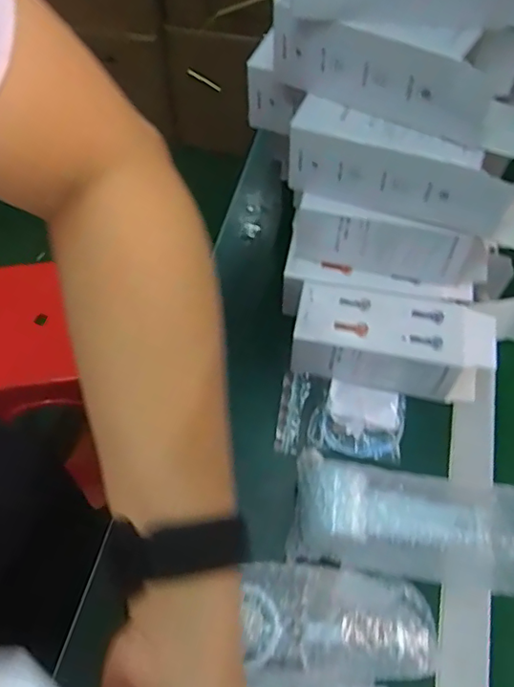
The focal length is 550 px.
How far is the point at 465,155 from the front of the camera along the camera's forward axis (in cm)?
44.8

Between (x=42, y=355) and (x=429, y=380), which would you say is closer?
(x=429, y=380)

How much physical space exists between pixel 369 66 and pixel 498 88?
0.121 m

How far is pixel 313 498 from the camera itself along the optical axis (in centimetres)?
45.9

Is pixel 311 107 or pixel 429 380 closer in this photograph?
pixel 311 107

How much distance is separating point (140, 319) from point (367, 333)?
1.031 ft

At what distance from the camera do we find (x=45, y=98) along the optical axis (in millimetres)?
246

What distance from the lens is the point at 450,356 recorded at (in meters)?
0.514

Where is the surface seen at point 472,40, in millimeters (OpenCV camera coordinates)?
(166, -234, 426)

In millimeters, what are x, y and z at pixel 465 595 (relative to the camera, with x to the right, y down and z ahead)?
(169, 204, 447)

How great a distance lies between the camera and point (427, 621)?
446mm

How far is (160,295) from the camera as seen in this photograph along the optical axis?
25.8 centimetres

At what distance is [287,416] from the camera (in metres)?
0.561

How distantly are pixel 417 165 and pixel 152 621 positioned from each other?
38.9cm

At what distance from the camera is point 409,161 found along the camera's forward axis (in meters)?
0.459

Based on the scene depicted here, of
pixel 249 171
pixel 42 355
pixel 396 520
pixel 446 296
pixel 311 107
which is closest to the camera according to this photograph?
pixel 396 520

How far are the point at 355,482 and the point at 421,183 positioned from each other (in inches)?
10.20

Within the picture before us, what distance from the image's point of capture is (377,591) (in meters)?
0.449

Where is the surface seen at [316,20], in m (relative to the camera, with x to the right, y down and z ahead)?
(0.048, -0.258, 0.441)

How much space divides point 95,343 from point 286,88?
37.3cm

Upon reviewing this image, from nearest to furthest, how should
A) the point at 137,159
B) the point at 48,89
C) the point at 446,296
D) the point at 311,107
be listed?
the point at 48,89 → the point at 137,159 → the point at 311,107 → the point at 446,296

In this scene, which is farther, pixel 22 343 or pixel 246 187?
pixel 22 343

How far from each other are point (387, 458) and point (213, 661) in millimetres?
324
